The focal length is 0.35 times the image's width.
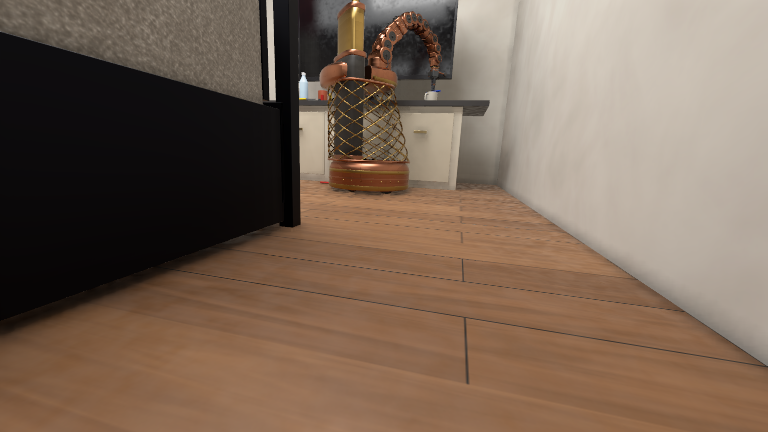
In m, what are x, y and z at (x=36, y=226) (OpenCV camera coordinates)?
(-0.452, 0.014, 0.380)

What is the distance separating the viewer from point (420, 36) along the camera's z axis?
7.154 feet

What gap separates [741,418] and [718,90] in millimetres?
486

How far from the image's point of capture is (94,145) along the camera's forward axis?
0.433m

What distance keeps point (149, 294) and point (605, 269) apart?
928 mm

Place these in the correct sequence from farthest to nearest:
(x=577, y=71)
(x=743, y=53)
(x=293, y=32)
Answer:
(x=577, y=71) → (x=293, y=32) → (x=743, y=53)

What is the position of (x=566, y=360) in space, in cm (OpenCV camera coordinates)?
(22.6, 17.9, 36.3)

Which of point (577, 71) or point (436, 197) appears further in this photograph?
point (436, 197)

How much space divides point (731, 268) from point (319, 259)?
699 millimetres

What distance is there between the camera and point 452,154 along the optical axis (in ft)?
7.327

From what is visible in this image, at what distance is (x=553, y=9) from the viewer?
58.48 inches

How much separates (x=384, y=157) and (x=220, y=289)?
1.974 metres

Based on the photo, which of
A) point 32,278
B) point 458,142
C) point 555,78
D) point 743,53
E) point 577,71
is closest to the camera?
point 32,278

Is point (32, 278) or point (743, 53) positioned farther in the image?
point (743, 53)

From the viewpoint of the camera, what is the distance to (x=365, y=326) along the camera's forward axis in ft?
1.363

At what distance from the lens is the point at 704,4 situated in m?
0.522

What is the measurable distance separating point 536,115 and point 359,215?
118.9 centimetres

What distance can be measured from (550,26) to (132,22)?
176.2cm

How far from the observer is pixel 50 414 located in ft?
0.854

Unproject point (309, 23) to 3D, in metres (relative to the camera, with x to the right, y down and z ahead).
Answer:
(-0.656, -1.694, 2.573)

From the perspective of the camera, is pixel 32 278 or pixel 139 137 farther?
pixel 139 137

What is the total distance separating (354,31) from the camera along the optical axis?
170.2 centimetres

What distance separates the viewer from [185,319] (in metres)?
0.413
